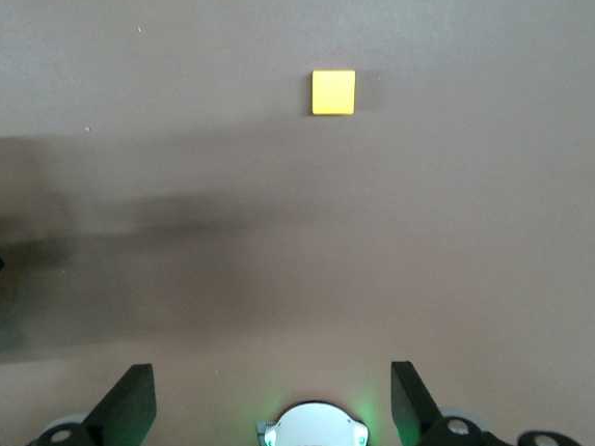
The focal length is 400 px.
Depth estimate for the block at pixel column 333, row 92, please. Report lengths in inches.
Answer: 19.1 inches.
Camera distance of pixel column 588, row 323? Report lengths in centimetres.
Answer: 62.9 centimetres.
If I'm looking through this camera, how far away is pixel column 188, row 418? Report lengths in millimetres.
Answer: 737 millimetres.
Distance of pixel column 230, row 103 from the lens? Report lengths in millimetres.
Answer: 533 millimetres.
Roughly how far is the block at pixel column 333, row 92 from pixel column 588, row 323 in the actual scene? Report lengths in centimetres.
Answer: 54.4 centimetres.
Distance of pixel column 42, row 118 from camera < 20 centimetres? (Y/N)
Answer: N.
